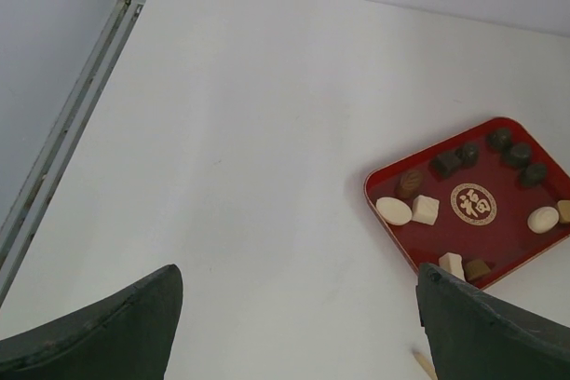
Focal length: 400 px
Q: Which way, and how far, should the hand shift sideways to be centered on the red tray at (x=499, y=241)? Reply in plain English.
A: In the left-right direction, the red tray is displaced from the claw by 22.2 centimeters to the right.
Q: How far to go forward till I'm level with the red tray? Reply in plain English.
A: To be level with the red tray, the gripper must still advance 18.7 centimeters.
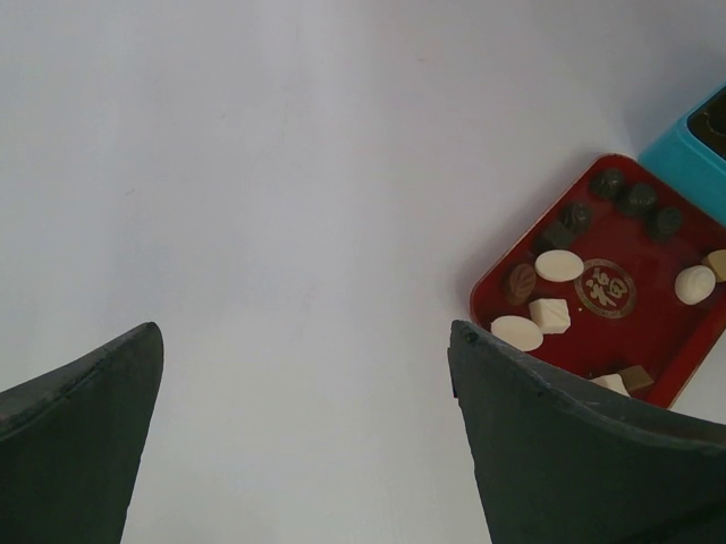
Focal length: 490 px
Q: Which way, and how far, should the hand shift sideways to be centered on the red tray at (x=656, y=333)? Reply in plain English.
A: In the left-right direction, the red tray is displaced from the claw by 29.4 centimeters to the right.
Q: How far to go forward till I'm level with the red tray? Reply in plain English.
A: To be level with the red tray, the gripper must still advance 13.8 centimeters.
